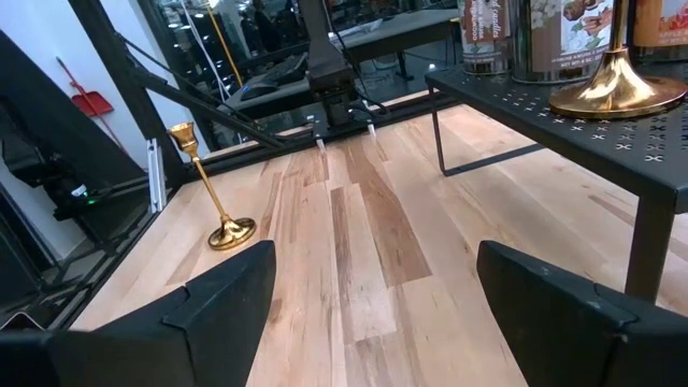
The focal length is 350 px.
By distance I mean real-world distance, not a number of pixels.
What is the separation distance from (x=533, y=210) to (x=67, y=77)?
4.079m

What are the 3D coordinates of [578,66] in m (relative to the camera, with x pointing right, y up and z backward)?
(0.167, 0.095, -0.253)

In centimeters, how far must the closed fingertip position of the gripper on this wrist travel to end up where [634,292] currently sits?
13.9

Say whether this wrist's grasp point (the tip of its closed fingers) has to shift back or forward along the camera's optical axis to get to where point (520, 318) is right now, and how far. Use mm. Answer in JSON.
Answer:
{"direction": "back", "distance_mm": 24}

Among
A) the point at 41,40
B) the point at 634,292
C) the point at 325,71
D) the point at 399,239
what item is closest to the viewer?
the point at 634,292

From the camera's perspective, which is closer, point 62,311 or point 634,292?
point 634,292

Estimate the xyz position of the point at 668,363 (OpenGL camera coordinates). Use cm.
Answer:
(4.7, -2.5, -5.1)

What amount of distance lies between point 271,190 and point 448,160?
29.1 cm

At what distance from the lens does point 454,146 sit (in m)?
0.543

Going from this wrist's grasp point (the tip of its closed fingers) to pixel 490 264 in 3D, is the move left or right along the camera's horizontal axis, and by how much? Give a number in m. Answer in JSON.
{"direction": "right", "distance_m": 0.029}

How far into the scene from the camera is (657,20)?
0.239 m

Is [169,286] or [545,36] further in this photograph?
[169,286]

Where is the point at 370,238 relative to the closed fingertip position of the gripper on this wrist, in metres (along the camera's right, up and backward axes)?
(0.010, -0.030, -0.283)

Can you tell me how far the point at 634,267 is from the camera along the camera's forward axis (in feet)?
0.526

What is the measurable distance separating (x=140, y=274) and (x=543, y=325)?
50.6cm

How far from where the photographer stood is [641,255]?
0.156 m

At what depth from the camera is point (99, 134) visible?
9.877 ft

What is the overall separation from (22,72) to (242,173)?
293.5cm

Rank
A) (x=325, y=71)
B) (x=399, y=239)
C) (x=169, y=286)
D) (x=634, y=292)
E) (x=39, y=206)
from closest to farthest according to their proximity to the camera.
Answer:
1. (x=634, y=292)
2. (x=399, y=239)
3. (x=169, y=286)
4. (x=325, y=71)
5. (x=39, y=206)

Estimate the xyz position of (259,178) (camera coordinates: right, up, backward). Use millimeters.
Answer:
(-173, 31, -648)

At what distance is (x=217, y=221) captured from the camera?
535mm

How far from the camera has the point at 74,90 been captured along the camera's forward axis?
318.9 cm

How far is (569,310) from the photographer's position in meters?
0.069

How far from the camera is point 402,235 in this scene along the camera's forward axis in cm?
38.0

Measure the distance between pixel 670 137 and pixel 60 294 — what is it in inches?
24.27

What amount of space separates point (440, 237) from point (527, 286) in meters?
0.285

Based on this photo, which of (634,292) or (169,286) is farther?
(169,286)
